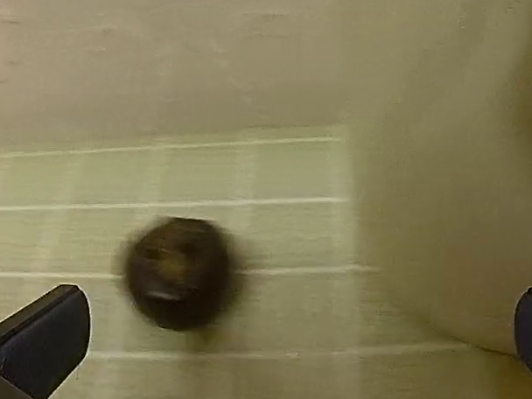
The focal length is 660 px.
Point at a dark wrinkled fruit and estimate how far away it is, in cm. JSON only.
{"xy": [179, 274], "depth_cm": 19.8}
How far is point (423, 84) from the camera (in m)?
0.129
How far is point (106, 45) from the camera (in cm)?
27.0
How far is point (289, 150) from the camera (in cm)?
27.8
